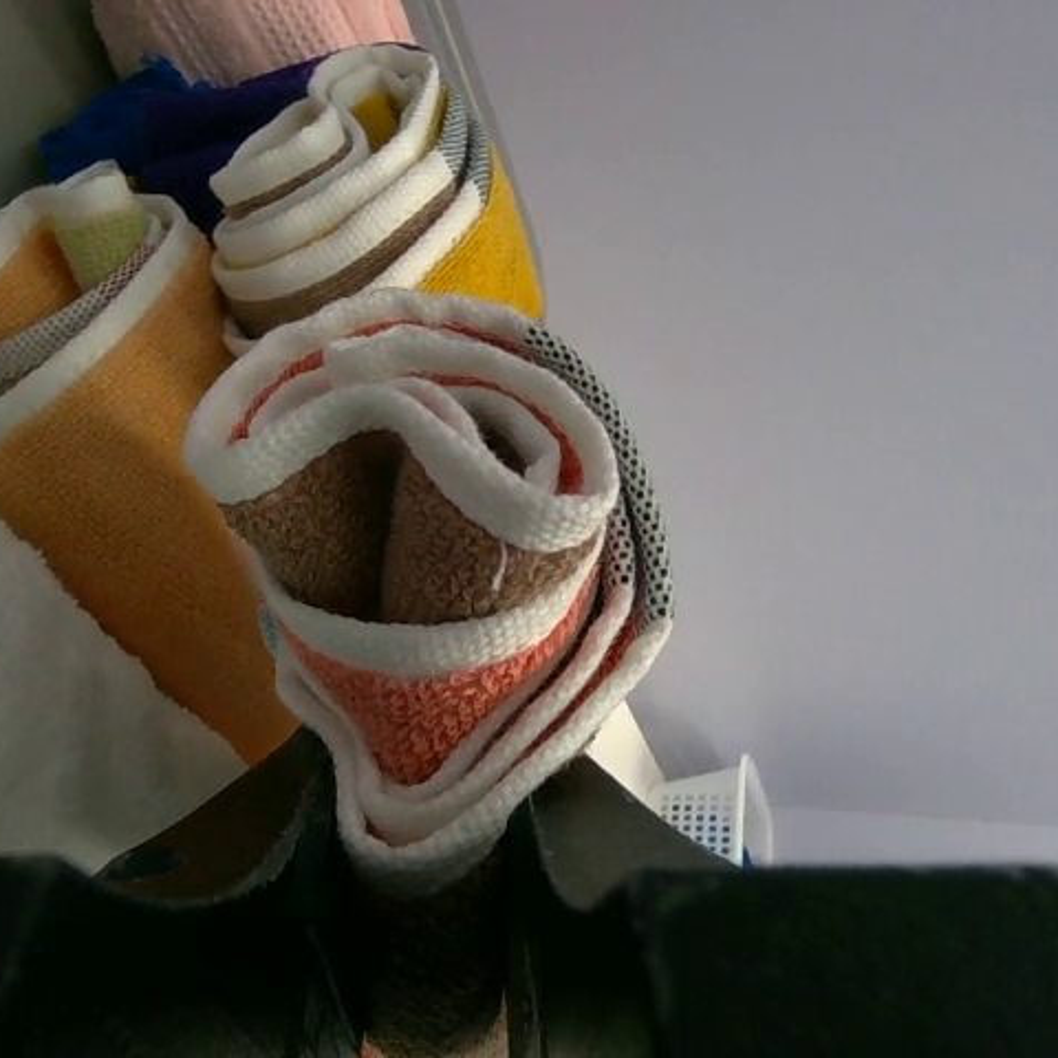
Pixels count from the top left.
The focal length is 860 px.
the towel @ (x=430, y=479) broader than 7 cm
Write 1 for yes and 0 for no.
0

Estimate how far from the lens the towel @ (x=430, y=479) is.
Approximately 0.084 m.

